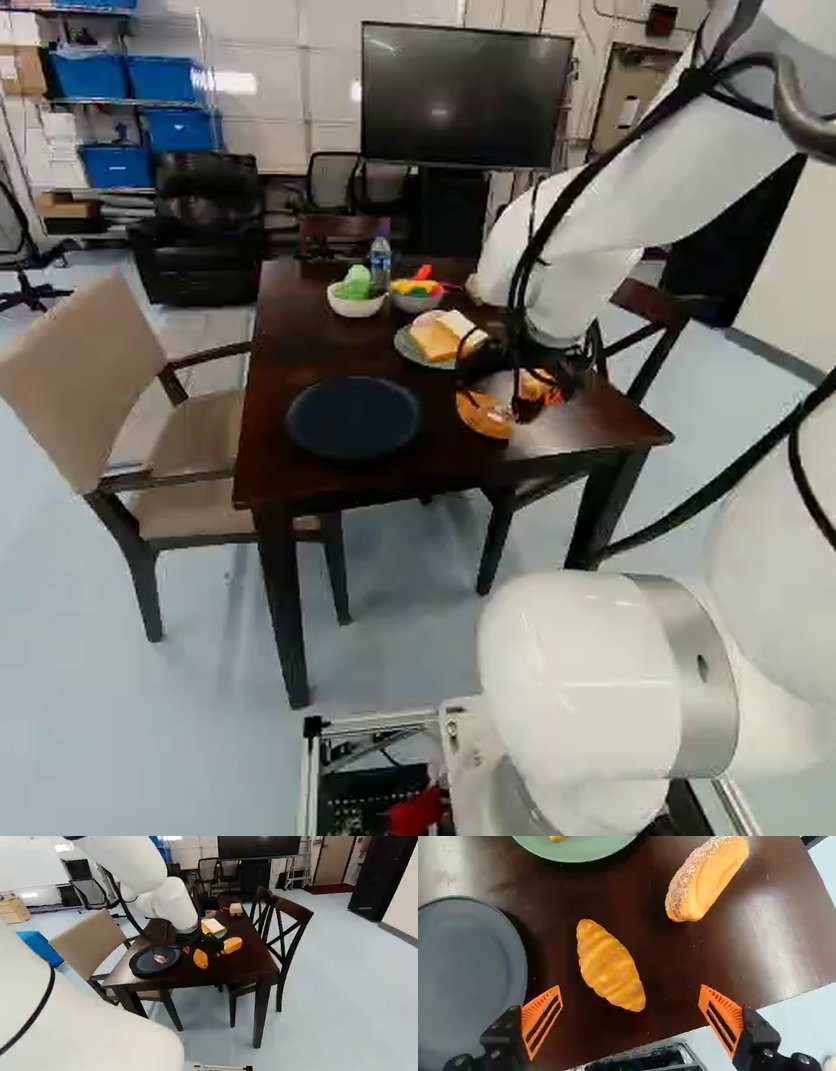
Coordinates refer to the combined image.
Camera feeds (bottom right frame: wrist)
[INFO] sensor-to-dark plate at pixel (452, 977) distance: 0.256 meters
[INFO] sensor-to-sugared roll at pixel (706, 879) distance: 0.213 meters
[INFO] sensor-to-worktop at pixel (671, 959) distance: 0.255 meters
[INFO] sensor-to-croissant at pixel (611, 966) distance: 0.211 meters
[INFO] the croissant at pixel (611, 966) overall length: 0.129 meters
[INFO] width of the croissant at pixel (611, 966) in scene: 0.068 meters
